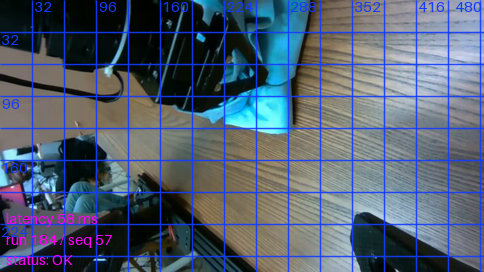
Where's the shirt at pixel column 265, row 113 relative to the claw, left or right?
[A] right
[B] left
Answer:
A
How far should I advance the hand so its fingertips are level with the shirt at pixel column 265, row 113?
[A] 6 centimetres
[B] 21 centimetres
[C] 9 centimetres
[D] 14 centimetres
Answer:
B
